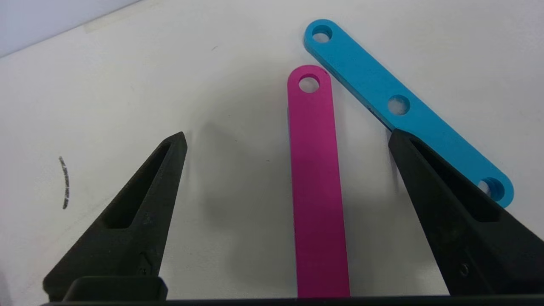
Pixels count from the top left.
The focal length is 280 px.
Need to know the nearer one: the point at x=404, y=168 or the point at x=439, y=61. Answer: The point at x=404, y=168 is nearer.
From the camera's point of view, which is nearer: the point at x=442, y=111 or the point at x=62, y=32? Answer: Looks like the point at x=442, y=111.
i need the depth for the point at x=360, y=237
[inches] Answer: 4.7 inches from the camera.
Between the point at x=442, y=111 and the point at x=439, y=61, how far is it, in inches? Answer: It comes to 1.1 inches.
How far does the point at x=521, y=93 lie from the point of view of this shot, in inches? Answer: Close to 5.1 inches.
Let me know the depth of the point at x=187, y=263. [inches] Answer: Roughly 4.8 inches.
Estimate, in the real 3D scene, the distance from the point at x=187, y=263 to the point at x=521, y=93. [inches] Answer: I get 6.9 inches.
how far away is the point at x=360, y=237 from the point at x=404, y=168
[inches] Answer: Close to 1.4 inches.
